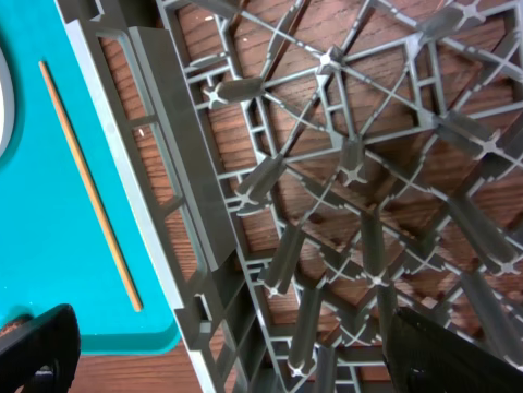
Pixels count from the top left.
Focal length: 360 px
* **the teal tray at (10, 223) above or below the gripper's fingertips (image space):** Above.
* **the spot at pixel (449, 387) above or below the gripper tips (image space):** Below.
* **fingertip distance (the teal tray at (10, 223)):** 36.4 cm.
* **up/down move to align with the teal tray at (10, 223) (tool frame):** 11.1 cm down.
